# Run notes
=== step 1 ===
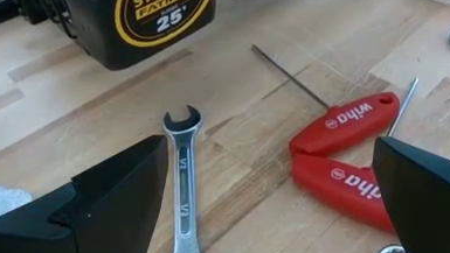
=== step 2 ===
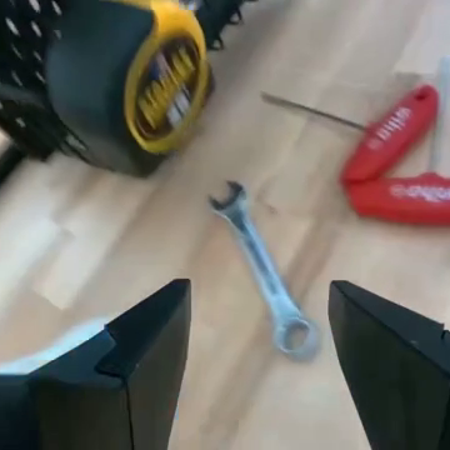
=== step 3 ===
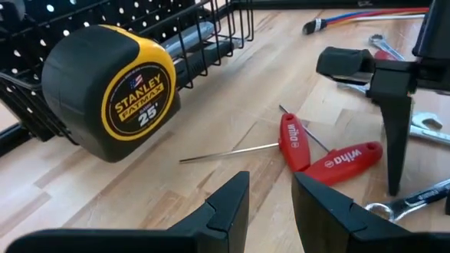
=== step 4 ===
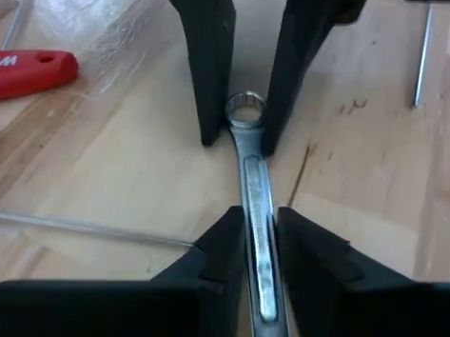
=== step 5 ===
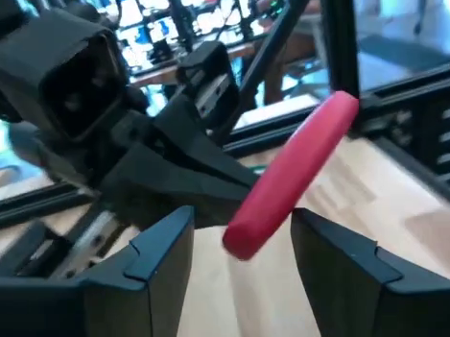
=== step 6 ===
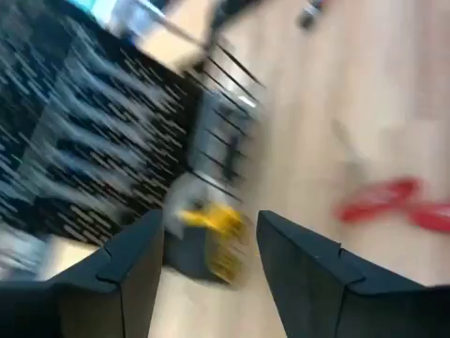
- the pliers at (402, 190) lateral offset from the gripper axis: right by 185 mm
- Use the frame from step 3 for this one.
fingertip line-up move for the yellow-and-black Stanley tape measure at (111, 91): left by 94 mm, up by 32 mm
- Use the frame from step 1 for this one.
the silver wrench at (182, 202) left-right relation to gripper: left
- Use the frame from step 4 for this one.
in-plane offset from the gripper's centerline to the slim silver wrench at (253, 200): left by 2 mm, up by 5 mm
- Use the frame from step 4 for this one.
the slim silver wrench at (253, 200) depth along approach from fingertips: 8 mm
